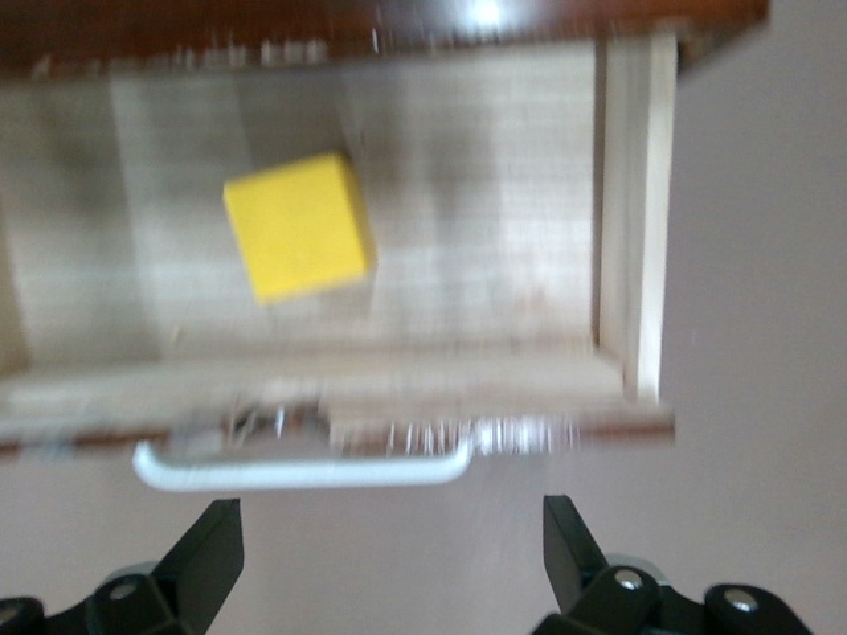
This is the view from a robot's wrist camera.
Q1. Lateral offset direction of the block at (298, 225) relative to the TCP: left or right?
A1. left

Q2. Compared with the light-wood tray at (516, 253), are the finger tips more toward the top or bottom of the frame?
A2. bottom

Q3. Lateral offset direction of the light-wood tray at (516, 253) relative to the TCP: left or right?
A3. right

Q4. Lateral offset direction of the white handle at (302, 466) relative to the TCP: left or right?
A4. left

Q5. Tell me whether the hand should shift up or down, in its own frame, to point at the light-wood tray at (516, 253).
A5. up

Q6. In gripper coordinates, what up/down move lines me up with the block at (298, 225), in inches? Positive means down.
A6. -3.6

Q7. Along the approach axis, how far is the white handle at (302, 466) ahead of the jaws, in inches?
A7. 3.4

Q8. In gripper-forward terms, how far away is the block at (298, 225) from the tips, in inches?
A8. 2.2

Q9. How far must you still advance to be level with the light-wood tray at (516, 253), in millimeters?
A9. 106

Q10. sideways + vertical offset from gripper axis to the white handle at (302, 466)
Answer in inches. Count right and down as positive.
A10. [-2.0, 0.9]

